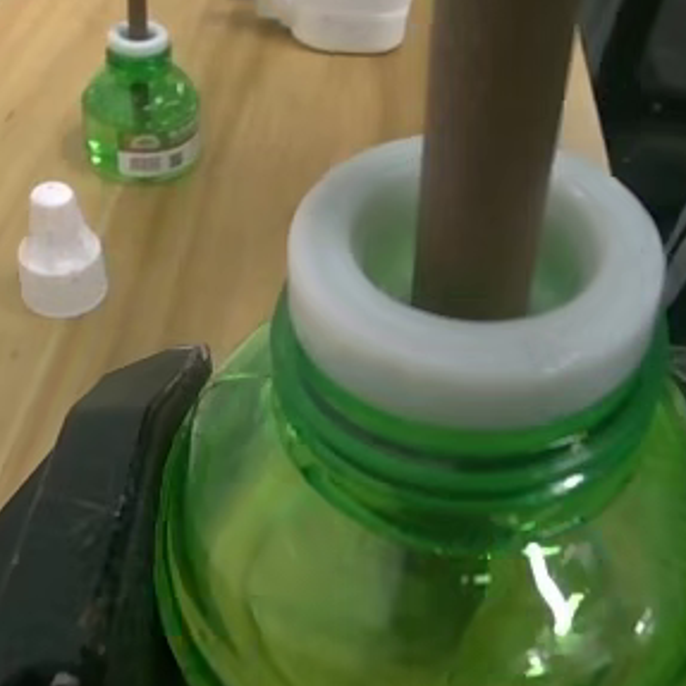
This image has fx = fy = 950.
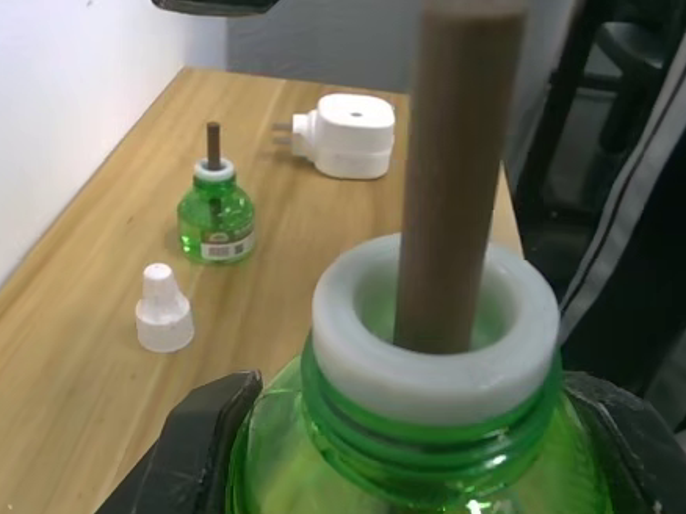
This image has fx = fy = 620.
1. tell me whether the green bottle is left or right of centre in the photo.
left
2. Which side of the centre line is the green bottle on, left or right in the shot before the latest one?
left
